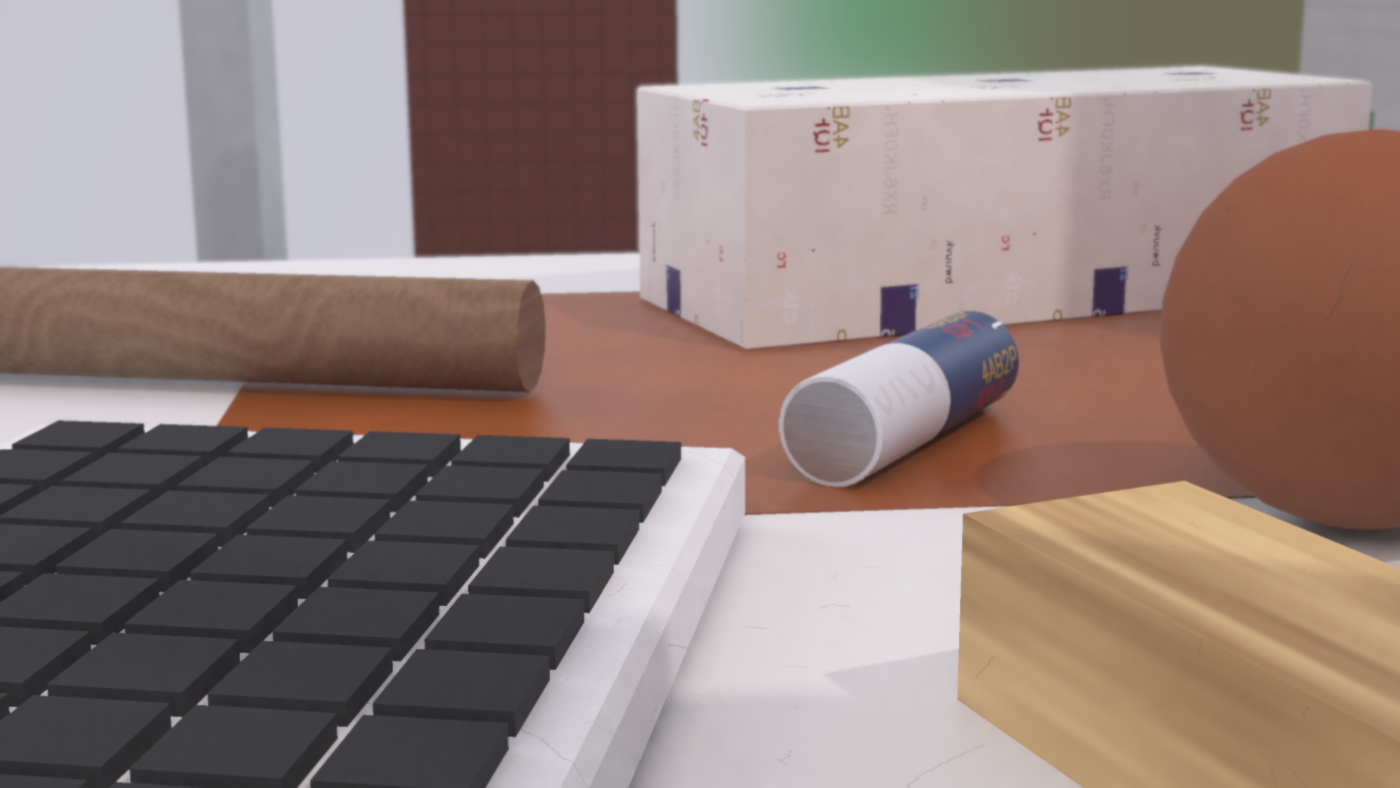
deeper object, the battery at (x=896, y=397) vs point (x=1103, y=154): point (x=1103, y=154)
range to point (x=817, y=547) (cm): 30
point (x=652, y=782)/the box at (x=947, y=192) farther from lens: box at (x=947, y=192)
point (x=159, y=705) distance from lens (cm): 20
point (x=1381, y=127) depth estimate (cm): 172
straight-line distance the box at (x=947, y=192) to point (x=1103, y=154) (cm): 5
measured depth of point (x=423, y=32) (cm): 189
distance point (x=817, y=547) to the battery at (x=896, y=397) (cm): 4
